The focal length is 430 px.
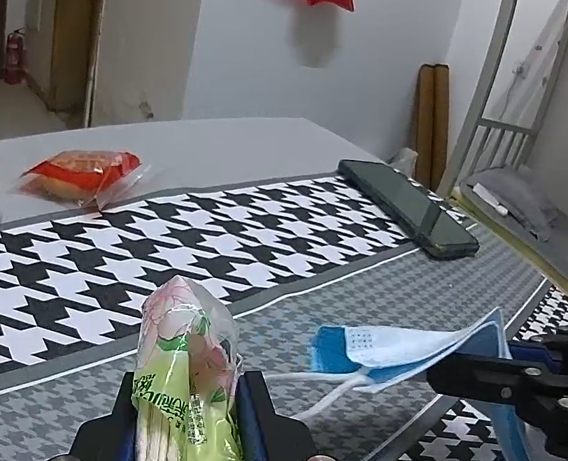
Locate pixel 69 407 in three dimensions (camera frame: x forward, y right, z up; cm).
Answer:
(15.4, -8.8, -7.5)

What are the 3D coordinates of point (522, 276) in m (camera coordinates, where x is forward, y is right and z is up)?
(0.403, 0.255, -0.040)

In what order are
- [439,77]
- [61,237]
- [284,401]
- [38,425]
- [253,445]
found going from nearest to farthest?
[253,445]
[38,425]
[284,401]
[61,237]
[439,77]

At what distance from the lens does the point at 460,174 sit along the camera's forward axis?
1483 millimetres

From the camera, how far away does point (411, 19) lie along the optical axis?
1.850 meters

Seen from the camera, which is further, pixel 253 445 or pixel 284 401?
pixel 284 401

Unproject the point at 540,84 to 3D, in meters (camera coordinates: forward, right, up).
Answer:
(1.874, 1.374, 0.775)

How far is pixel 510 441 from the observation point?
0.498 ft

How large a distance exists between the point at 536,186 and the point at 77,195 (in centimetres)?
187.7

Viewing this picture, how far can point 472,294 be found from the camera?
33.4 centimetres

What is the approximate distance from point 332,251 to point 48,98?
9.262ft

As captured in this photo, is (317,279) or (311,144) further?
(311,144)

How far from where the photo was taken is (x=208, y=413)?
9.4 cm

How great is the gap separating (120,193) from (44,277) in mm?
109

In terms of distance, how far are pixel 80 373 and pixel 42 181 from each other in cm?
17.0

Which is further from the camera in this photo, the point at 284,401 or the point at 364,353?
the point at 284,401

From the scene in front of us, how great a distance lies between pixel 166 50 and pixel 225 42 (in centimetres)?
22.0

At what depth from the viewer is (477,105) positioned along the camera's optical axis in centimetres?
127.0

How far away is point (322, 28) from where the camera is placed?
5.018ft

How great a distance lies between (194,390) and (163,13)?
1.509 metres

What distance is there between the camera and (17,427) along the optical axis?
0.447 feet

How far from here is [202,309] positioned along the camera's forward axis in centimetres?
10.2

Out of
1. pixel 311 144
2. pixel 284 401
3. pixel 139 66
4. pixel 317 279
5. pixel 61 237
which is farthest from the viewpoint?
pixel 139 66
